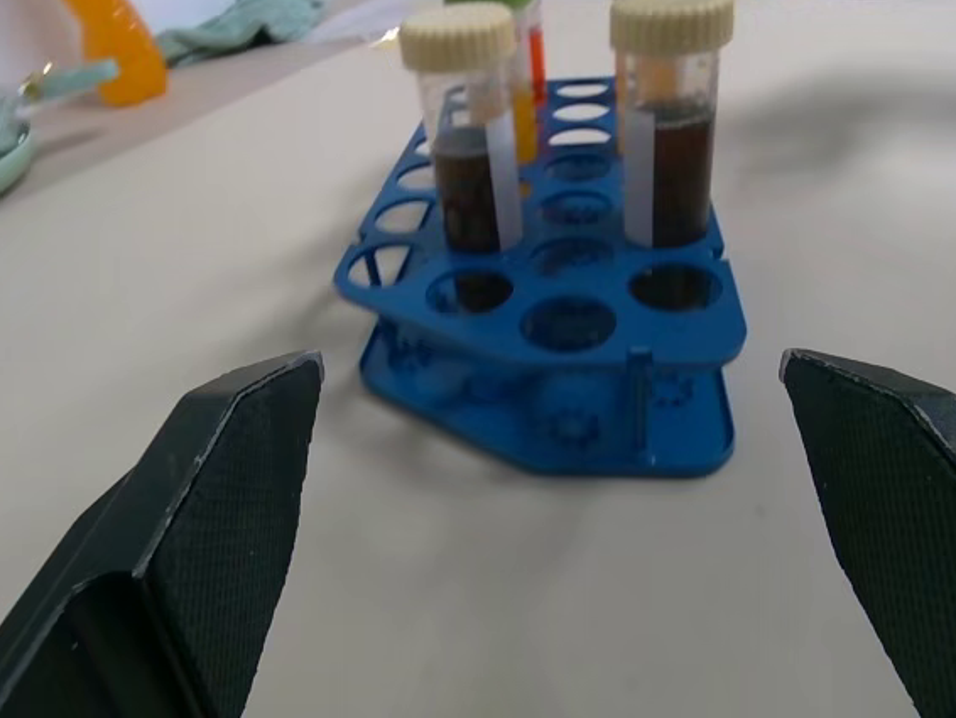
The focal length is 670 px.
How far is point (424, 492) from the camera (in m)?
0.199
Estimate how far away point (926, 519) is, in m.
0.069
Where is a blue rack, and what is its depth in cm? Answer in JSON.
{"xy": [646, 401], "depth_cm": 18.6}
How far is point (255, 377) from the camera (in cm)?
8.2
